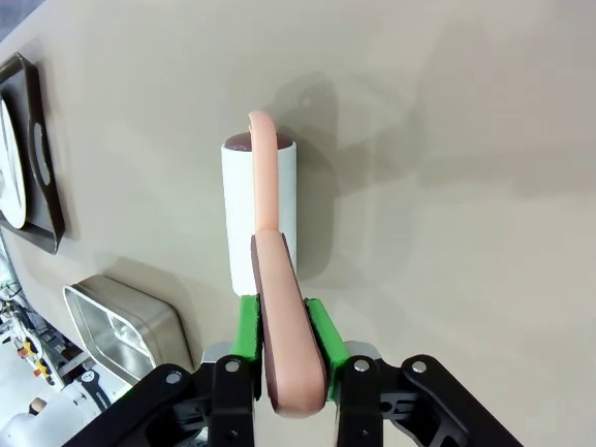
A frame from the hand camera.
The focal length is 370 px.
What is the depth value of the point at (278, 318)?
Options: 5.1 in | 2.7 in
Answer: 5.1 in
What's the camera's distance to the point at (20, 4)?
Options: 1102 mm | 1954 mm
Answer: 1954 mm
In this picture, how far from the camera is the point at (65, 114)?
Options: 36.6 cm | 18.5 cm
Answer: 36.6 cm
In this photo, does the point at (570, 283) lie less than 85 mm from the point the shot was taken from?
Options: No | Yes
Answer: No
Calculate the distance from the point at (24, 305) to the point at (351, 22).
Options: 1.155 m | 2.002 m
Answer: 2.002 m
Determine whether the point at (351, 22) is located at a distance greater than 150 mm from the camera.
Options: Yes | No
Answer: Yes
